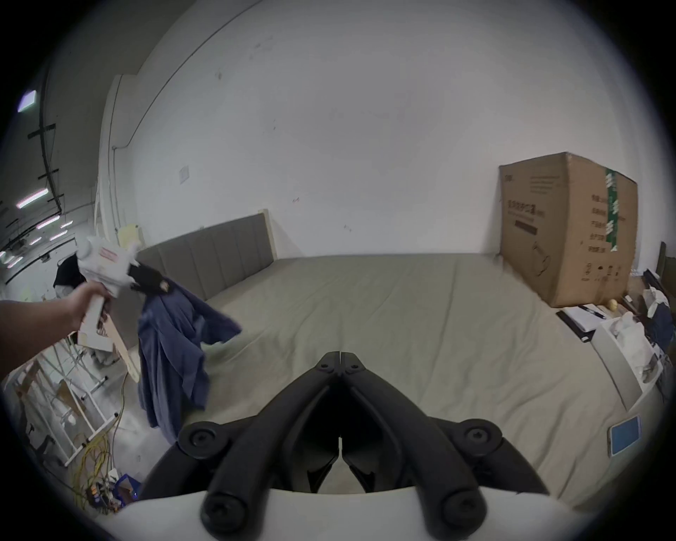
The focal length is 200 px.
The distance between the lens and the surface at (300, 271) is 110.4 centimetres.
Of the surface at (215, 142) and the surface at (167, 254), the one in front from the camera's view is the surface at (167, 254).
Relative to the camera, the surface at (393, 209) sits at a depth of 108.5 centimetres.
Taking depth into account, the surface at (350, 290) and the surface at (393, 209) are 59.1 centimetres apart.
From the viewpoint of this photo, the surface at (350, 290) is 78.1 centimetres away.
